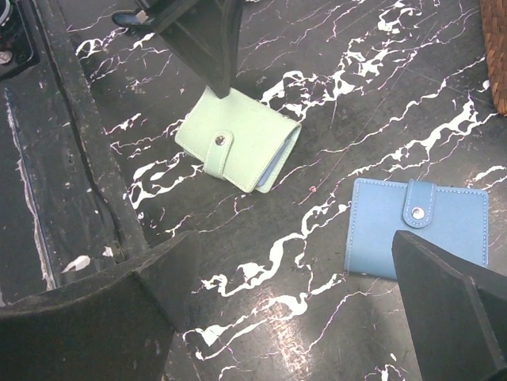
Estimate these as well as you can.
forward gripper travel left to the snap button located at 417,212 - 7.8 cm.
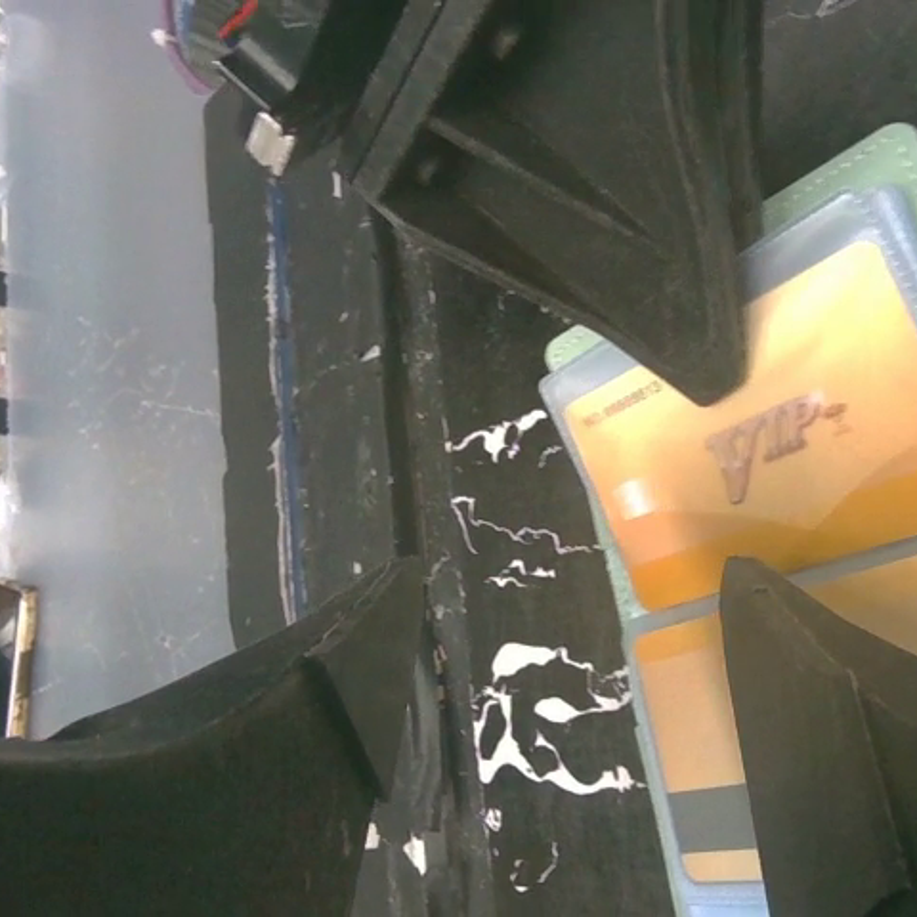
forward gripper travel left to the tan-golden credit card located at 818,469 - 2.3 cm.
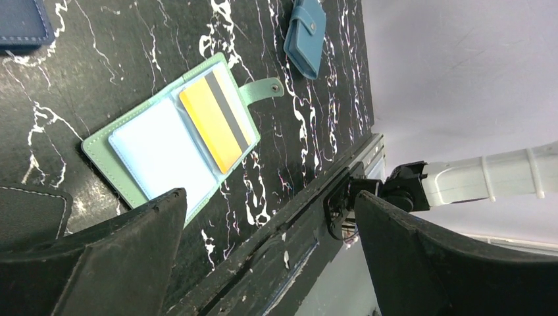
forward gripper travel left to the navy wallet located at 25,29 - 6.2 cm.
